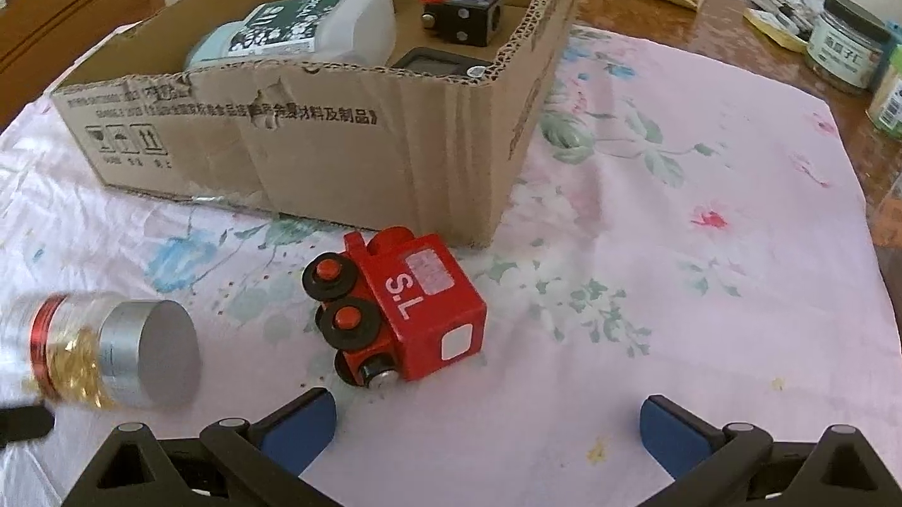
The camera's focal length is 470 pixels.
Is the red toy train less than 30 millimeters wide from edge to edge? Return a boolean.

false

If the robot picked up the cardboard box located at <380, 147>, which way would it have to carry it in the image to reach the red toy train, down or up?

down

